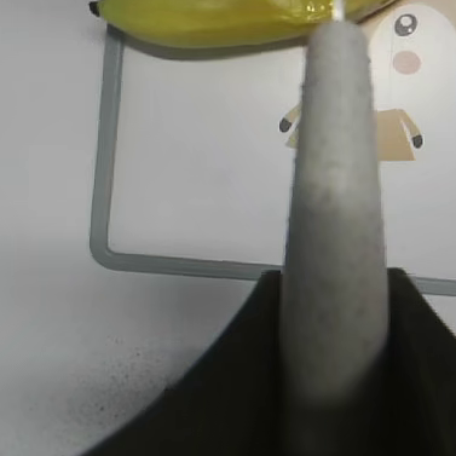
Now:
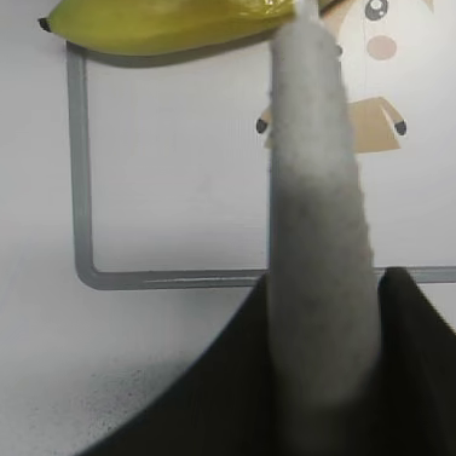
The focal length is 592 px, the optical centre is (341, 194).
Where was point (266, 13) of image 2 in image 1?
[307, 19]
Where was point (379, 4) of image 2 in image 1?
[408, 21]
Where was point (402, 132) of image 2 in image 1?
[418, 145]
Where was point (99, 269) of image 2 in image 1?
[114, 249]
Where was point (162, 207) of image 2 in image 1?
[183, 195]
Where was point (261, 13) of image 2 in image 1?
[303, 18]
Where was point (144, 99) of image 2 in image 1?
[176, 90]
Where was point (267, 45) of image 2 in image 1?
[302, 50]
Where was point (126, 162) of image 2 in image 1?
[152, 149]
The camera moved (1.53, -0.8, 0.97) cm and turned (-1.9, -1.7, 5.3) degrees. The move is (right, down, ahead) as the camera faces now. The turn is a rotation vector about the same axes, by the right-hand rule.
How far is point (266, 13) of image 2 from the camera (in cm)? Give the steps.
Match in image 1: (307, 19)
Lens distortion: small
Corrected for the turn = (307, 19) rotated by (1.9, 1.7, -5.3) degrees = (307, 1)
Shift in x = 307 - 266 = 41 px
Pixels from centre = 307 - 341 = -34 px
Depth = (focal length * move right - pixels from centre * move ahead) / shift = (592 * 1.53 - (-34) * 0.97) / 41 = (905.76 - (-32.98)) / 41 = 938.74 / 41 = 22.9 cm
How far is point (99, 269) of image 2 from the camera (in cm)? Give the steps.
Match in image 1: (114, 249)
Lens distortion: small
Corrected for the turn = (114, 249) rotated by (1.9, 1.7, -5.3) degrees = (140, 248)
Shift in x = 140 - 99 = 41 px
Pixels from centre = 140 - 341 = -201 px
Depth = (focal length * move right - pixels from centre * move ahead) / shift = (592 * 1.53 - (-201) * 0.97) / 41 = (905.76 - (-194.97)) / 41 = 1100.73 / 41 = 26.8 cm
